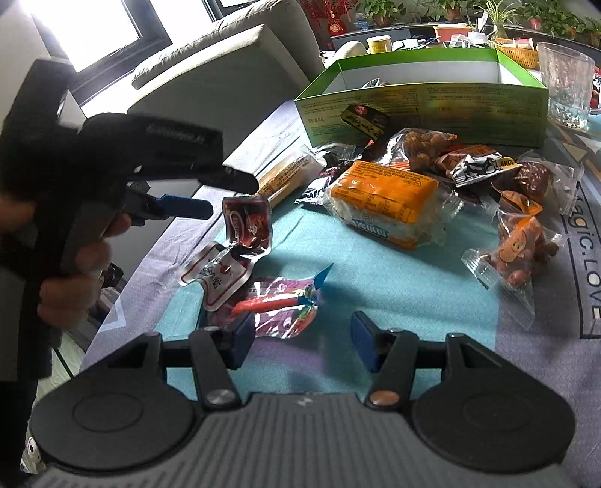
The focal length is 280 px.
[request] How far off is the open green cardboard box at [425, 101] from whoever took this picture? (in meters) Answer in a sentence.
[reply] The open green cardboard box at [425, 101] lies at roughly 0.226m from the camera.
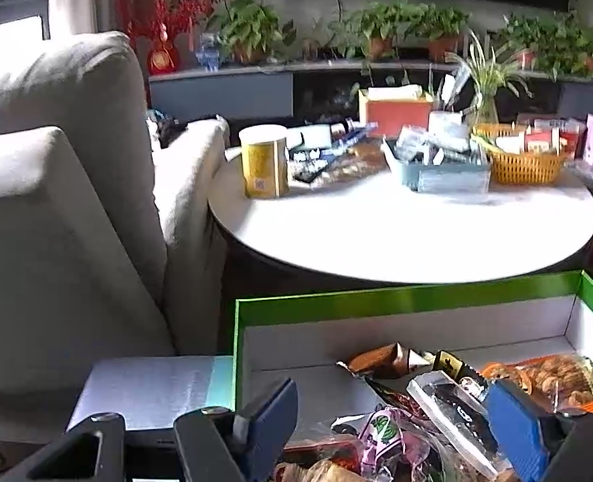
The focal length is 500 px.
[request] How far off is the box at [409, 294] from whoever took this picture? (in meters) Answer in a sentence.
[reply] The box at [409, 294] lies at roughly 0.361m from the camera.
